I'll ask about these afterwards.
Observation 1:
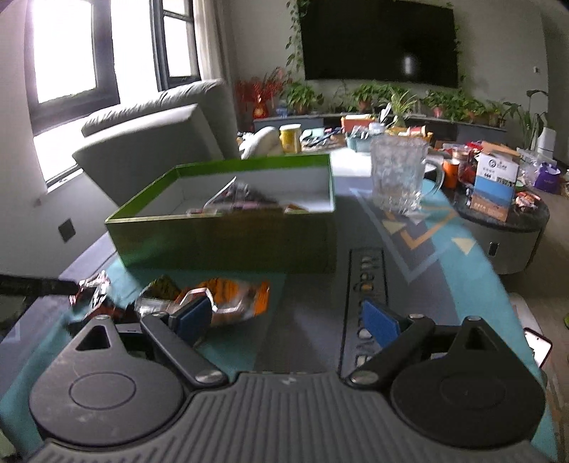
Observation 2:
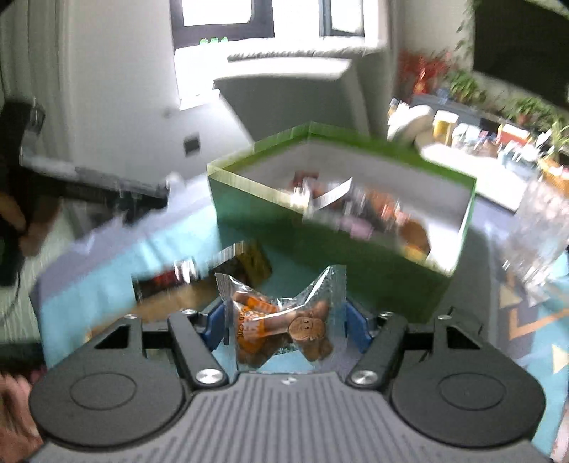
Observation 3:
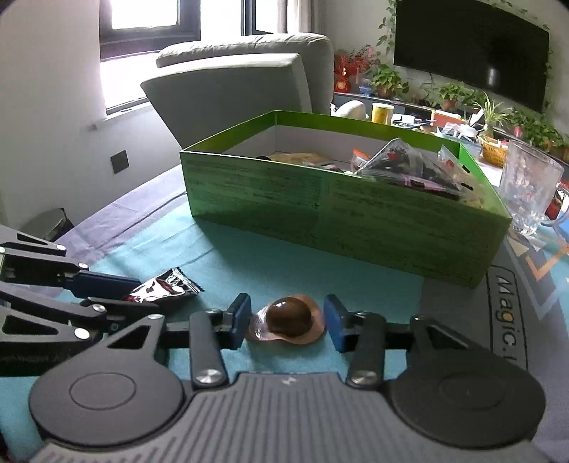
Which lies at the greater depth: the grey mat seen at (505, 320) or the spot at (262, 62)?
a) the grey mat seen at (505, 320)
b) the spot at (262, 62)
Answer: b)
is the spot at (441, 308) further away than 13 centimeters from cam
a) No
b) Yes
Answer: b)
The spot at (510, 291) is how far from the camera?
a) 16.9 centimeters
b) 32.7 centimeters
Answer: a)
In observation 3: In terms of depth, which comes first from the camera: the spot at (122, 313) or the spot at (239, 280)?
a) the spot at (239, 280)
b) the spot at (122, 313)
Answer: b)
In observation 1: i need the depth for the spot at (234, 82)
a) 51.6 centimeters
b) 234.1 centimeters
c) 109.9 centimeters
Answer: b)
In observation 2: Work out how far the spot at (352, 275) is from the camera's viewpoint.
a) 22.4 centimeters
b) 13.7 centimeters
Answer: a)
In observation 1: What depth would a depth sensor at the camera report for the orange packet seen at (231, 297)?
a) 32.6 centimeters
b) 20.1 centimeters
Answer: b)
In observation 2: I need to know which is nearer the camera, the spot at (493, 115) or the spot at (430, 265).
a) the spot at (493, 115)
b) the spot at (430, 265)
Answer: b)
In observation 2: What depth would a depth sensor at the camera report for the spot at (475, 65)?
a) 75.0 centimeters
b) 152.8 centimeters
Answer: b)
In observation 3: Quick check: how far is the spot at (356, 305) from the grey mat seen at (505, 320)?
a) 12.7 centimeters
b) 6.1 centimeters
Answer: a)
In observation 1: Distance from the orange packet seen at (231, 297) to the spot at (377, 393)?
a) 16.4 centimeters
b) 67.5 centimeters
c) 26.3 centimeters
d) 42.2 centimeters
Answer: a)
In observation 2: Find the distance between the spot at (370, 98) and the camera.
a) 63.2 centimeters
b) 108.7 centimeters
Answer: a)
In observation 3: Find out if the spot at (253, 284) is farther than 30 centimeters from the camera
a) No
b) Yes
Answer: a)
